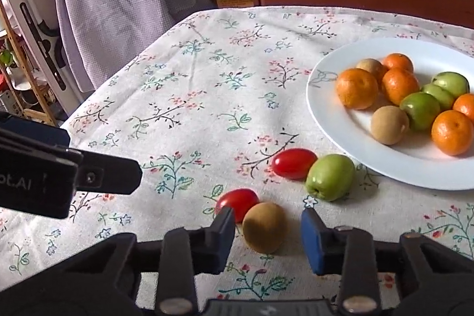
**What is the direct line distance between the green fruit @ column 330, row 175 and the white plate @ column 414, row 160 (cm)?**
roughly 6.7 centimetres

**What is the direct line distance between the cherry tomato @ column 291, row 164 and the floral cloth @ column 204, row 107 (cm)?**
roughly 11.9 centimetres

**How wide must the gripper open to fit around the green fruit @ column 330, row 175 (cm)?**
roughly 2.7 centimetres

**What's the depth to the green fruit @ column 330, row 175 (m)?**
roughly 0.182 metres

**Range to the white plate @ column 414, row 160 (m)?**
roughly 0.199 metres

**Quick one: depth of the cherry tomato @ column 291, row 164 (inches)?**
roughly 8.0 inches

